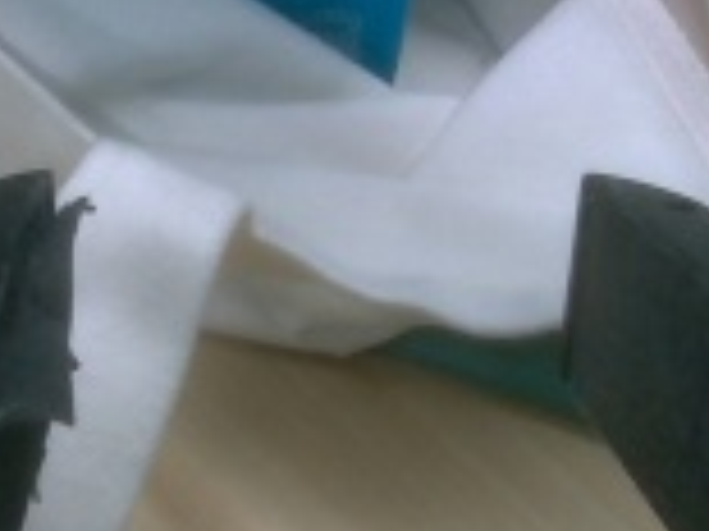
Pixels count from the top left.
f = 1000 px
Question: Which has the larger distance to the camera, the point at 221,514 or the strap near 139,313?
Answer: The point at 221,514, by depth.

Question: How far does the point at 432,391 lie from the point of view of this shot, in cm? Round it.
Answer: 20 centimeters.

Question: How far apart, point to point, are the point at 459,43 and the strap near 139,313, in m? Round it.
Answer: 0.14 meters

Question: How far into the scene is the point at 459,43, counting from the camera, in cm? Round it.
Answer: Close to 23 centimeters.

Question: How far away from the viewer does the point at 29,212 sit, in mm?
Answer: That's 86 millimeters.

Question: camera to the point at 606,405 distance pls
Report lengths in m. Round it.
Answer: Approximately 0.10 meters.

